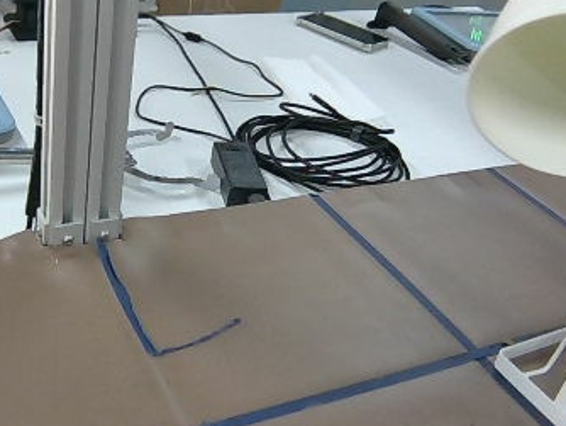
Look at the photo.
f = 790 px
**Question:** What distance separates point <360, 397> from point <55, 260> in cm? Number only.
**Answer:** 26

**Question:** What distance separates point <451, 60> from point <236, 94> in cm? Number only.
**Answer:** 46

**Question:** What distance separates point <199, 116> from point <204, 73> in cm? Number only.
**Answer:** 15

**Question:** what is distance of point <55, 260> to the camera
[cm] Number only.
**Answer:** 63

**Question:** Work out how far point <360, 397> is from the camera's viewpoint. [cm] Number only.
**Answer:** 57

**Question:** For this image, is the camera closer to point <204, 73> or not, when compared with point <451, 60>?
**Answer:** yes

